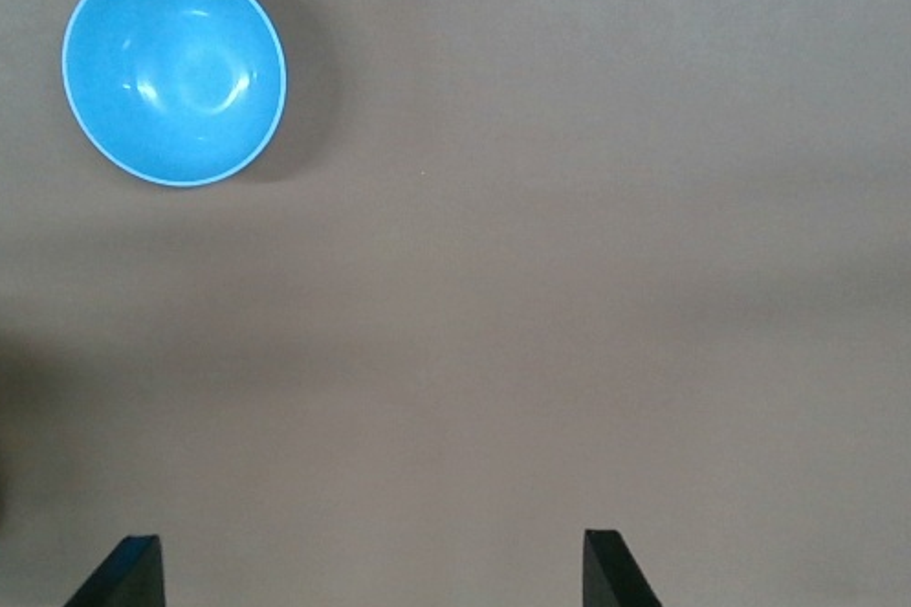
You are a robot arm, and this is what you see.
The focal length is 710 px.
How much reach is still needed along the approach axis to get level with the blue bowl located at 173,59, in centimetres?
roughly 31.6 centimetres
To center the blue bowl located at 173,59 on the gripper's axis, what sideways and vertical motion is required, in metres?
0.153 metres left / 0.178 metres up
